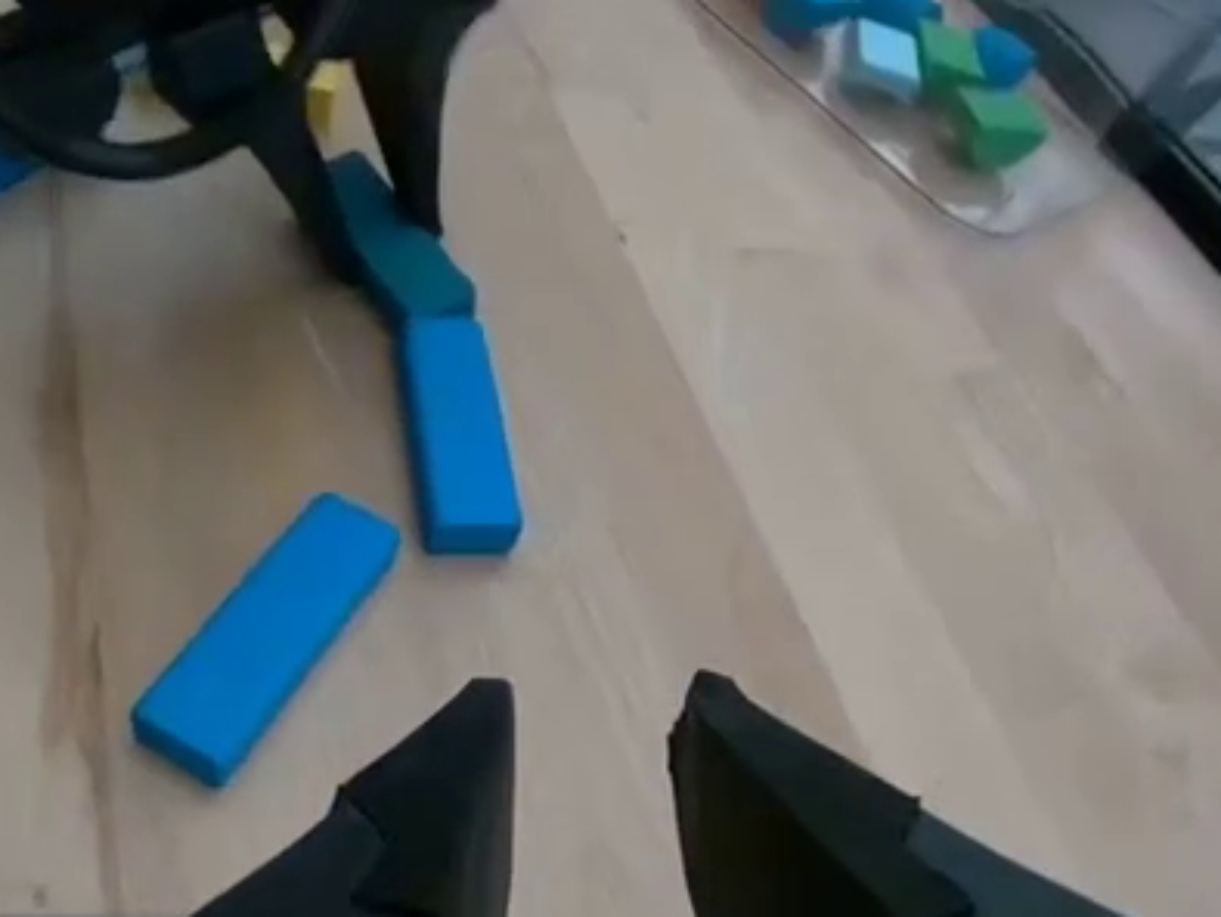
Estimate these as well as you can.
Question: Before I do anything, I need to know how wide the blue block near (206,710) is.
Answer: Approx. 25 mm.

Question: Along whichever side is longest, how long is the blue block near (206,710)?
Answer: Approx. 76 mm.

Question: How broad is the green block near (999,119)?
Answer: Approx. 40 mm.

